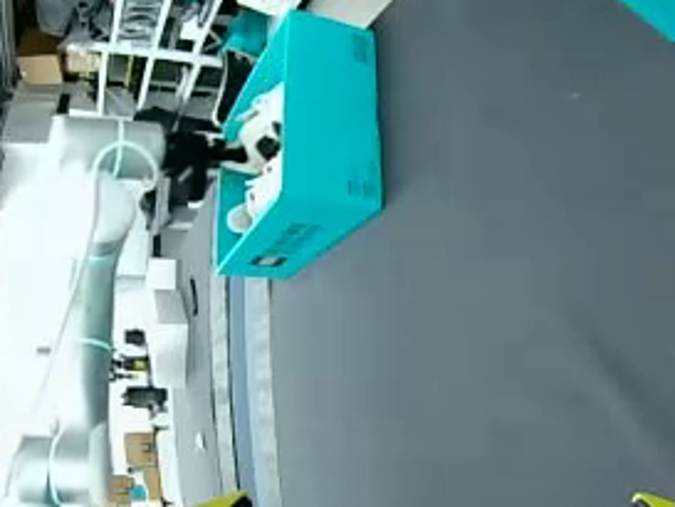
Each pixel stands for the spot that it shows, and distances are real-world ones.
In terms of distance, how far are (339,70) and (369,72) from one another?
0.048 meters

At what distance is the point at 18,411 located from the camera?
3.846 meters

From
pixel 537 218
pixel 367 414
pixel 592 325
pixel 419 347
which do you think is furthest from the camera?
pixel 367 414

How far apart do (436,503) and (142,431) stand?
4404mm

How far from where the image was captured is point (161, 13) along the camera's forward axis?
349.5 cm

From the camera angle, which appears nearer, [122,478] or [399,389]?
[399,389]

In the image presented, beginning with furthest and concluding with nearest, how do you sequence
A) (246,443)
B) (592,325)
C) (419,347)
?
(246,443) → (419,347) → (592,325)

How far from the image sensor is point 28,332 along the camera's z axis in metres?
4.078

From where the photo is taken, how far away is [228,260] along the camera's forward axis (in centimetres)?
84.5

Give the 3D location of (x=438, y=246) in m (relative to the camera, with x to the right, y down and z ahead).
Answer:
(0.107, -0.008, 0.545)

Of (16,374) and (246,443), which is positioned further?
(16,374)

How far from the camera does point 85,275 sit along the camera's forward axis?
786mm

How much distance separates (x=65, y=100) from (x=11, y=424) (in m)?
3.128

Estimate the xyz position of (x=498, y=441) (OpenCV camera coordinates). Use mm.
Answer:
(143, 171, 433)

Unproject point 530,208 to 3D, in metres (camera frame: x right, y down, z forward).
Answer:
(0.165, -0.041, 0.427)

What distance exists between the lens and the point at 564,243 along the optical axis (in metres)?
0.387

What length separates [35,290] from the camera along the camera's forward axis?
13.795ft

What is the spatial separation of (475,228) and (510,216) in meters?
0.049

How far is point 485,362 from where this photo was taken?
46.1 cm

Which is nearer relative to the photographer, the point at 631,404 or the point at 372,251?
the point at 631,404

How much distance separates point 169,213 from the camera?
384.3 centimetres

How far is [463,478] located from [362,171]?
0.394m

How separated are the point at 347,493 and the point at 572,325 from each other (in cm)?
47.7
